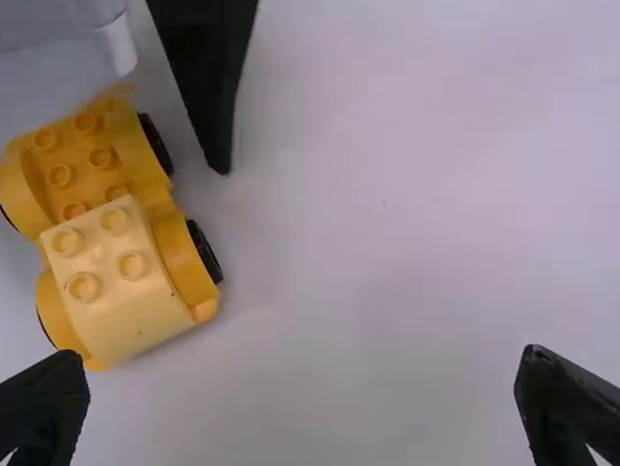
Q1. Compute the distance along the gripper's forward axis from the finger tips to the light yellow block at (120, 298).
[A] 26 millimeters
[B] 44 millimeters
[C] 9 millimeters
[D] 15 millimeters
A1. [B]

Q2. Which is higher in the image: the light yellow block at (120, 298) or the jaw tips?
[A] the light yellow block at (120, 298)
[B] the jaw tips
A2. [A]

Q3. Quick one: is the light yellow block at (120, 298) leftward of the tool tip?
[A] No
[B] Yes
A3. [B]

